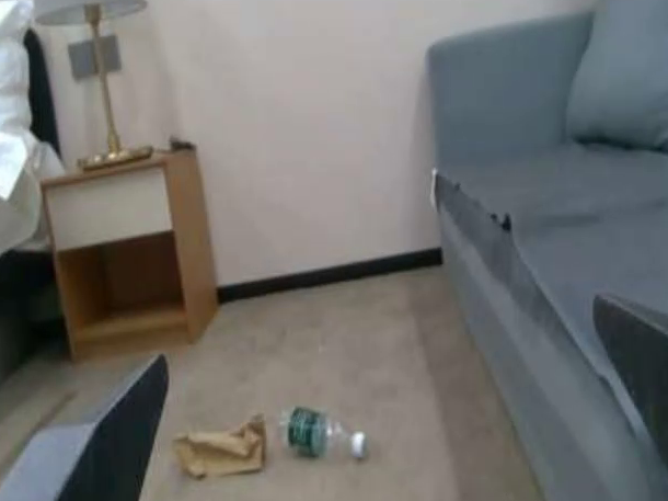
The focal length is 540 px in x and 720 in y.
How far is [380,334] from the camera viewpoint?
56.87 inches

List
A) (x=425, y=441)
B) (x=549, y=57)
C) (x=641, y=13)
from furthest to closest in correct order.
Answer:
(x=549, y=57)
(x=641, y=13)
(x=425, y=441)

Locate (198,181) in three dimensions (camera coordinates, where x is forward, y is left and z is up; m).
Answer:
(1.805, 0.447, 0.173)

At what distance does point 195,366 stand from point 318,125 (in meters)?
0.731

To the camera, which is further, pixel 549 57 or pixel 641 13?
pixel 549 57

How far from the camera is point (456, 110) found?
1646 mm

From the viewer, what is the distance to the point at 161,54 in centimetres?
182.0

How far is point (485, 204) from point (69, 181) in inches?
47.15

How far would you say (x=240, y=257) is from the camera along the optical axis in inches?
75.01

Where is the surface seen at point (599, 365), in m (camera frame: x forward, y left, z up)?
(0.464, -0.232, -0.075)

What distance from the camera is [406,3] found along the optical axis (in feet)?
5.740

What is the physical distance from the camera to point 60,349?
179.2 centimetres

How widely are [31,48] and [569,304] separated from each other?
183.8 centimetres

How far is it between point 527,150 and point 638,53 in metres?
0.377

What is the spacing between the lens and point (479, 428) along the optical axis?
993mm

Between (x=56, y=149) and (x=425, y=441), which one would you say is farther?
(x=56, y=149)

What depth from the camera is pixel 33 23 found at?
5.895ft

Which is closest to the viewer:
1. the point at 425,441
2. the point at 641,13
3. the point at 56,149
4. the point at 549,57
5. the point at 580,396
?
the point at 580,396

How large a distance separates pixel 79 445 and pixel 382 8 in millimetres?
1786

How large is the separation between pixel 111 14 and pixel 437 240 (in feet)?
3.903

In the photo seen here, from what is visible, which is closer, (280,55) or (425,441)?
(425,441)

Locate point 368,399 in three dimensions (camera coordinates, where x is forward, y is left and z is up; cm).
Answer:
(115.6, -7.6, -23.9)

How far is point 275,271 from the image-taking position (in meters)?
1.907
